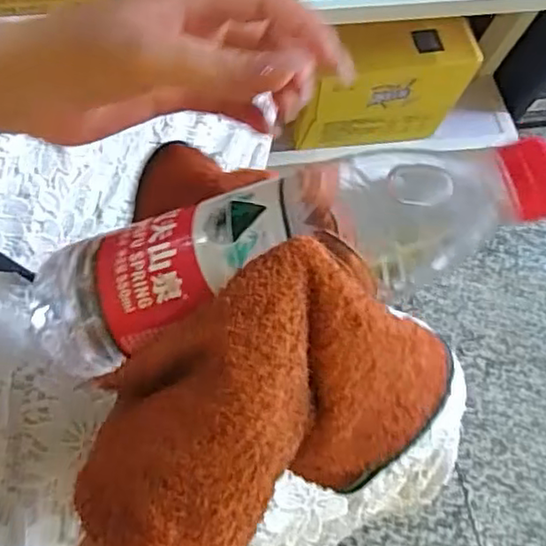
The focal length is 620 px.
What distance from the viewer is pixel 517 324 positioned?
40.97 inches

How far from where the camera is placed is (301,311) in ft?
0.759

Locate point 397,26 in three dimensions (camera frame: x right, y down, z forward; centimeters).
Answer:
(17.6, -36.0, 86.6)

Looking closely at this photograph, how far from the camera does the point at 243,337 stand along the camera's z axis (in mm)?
226

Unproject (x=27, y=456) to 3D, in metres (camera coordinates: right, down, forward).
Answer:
(-0.146, 0.103, 0.377)

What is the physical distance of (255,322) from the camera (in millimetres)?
226

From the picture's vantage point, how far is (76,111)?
10.61 inches

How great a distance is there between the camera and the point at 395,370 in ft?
0.863

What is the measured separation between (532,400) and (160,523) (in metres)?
0.875

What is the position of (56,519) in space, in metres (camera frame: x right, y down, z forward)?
(-0.126, 0.135, 0.375)

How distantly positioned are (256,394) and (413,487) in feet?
1.003

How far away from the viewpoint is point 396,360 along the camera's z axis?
26.1 cm

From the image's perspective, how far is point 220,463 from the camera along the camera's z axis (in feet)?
0.767

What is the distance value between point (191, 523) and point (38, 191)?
0.304 metres

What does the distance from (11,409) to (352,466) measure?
21.2 centimetres

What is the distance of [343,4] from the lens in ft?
2.180
